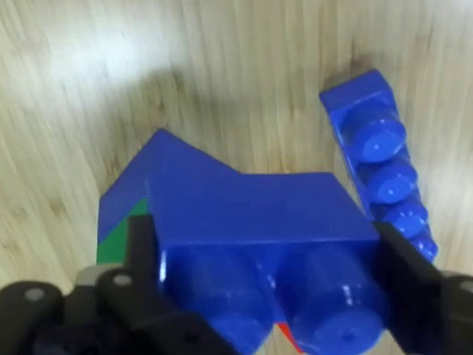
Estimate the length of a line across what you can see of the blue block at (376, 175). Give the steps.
Physical size ≈ 3.1 cm
Edge pixels: (354, 184), (410, 162)
Size in the image = √((410 - 354)² + (184 - 162)²) = 60 px
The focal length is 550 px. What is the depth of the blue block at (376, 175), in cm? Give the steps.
Distance from the camera = focal length · physical size / size in the image = 550 · 3.1 / 60 = 28.4 cm
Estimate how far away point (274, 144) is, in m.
0.308
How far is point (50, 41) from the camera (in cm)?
26.2
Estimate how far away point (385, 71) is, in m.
0.281
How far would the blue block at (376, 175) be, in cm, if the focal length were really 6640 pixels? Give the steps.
Distance from the camera = focal length · physical size / size in the image = 6640 · 3.1 / 60 = 343.1 cm
